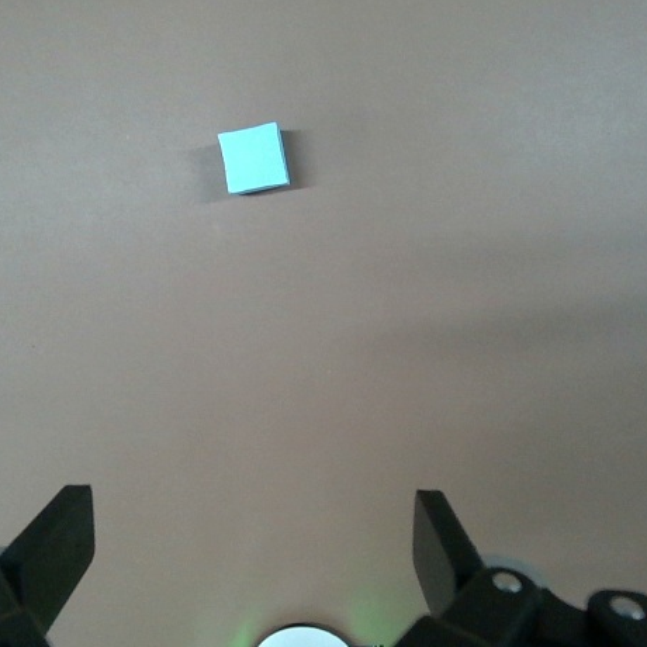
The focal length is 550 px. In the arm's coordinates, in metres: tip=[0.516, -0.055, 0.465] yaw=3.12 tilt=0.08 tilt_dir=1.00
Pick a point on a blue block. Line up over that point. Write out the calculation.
Blue block: pixel (251, 151)
Going straight down, the gripper lands at: (297, 304)
Gap right in the picture ≈ -0.041 m
Gap up in the picture ≈ 0.162 m
Picture right, in the arm's axes = (cos(yaw), sin(yaw)) = (cos(3.12), sin(3.12)) = (-1.000, 0.022)
Picture up, in the arm's axes = (-sin(yaw), cos(yaw)) = (-0.022, -1.000)
Move = gap right × picture right + gap up × picture up = -0.041 × (-1.000, 0.022) + 0.162 × (-0.022, -1.000) = (0.037, -0.163) m
Goal = tip + move = (0.516, -0.055) + (0.037, -0.163) = (0.553, -0.218) m
Distance to move = √(0.037² + (-0.163)²) = 0.167 m
Lined up already (within 0.02 m)? 0.167 ≥ 0.02, so no
